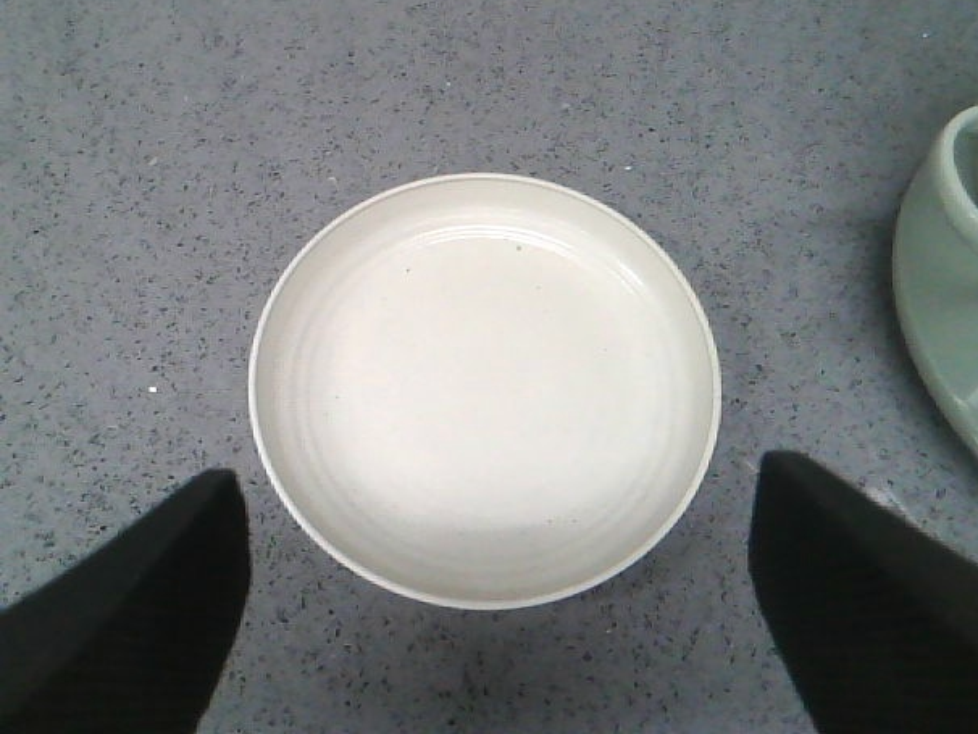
Straight-line range from the fingertips to the bare white plate: 0.227 meters.
